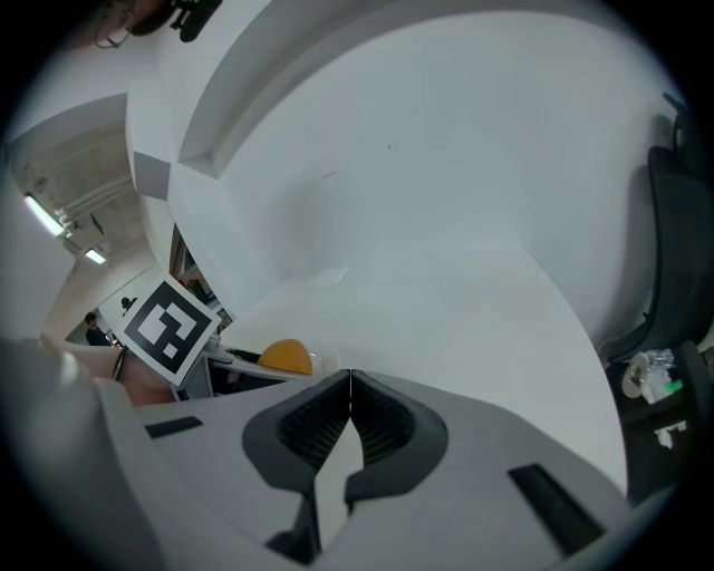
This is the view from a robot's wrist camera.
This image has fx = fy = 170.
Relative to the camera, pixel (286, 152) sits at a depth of 411 mm.
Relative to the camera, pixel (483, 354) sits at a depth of 160 mm.
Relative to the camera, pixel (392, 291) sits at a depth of 346 mm.
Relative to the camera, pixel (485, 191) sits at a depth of 281 mm.
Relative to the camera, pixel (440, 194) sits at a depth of 330 mm.
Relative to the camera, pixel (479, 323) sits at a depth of 197 mm.
